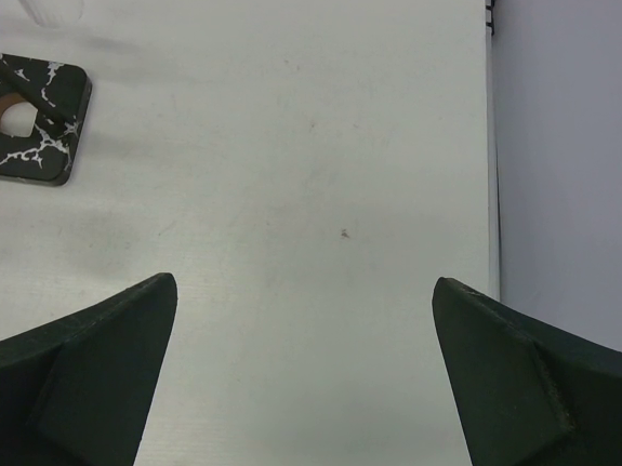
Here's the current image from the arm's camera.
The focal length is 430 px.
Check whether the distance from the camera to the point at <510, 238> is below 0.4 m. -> no
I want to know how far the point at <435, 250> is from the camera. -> ~0.503 m
